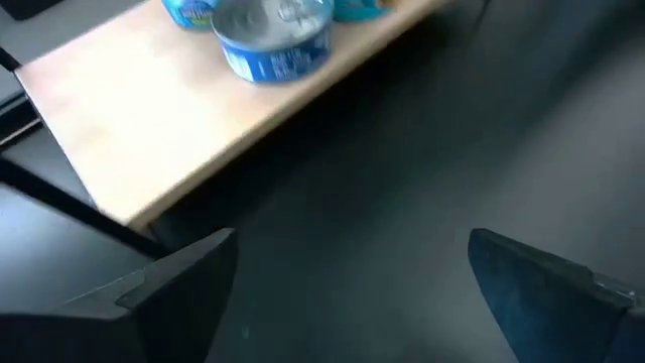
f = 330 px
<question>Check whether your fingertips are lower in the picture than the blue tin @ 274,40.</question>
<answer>yes</answer>
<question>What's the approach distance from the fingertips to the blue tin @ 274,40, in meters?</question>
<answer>approx. 0.137 m</answer>
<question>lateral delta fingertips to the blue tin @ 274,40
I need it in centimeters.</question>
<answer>4.4 cm to the left</answer>
